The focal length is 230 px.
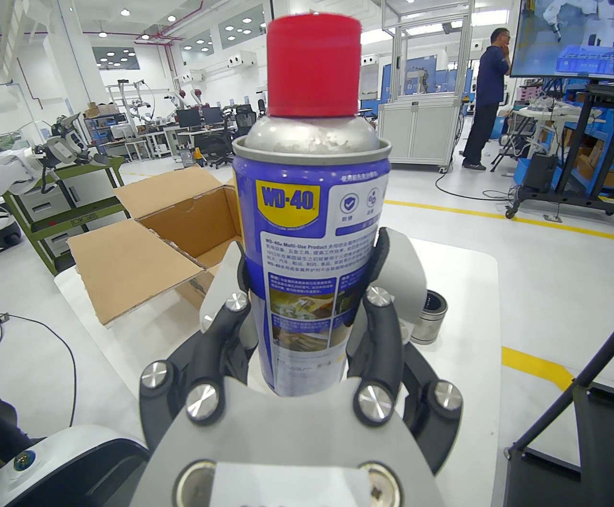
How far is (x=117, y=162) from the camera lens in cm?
154.8

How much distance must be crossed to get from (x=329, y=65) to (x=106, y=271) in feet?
1.23

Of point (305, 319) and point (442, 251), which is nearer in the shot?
point (305, 319)

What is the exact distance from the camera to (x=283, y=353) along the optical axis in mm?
122

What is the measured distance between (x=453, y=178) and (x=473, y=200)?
82.1 cm

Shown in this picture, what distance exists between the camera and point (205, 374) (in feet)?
0.21

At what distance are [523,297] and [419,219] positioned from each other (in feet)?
3.39

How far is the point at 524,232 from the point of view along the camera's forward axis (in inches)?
63.69

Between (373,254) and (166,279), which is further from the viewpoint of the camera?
(166,279)

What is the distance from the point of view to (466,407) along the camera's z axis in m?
0.26

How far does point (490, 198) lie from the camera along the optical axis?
2.22 metres

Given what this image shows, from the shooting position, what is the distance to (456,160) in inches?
142.76

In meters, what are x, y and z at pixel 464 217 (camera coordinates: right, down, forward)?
(1.472, -0.235, 1.940)

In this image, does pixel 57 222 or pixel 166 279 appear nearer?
pixel 166 279

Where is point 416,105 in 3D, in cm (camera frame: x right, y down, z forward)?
(159.4, -185.0, 293.7)

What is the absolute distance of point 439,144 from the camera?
299.1 centimetres

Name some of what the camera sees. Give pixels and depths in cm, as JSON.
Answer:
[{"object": "spray can", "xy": [308, 269], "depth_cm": 9.1}]

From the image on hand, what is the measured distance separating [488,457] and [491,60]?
3901 mm
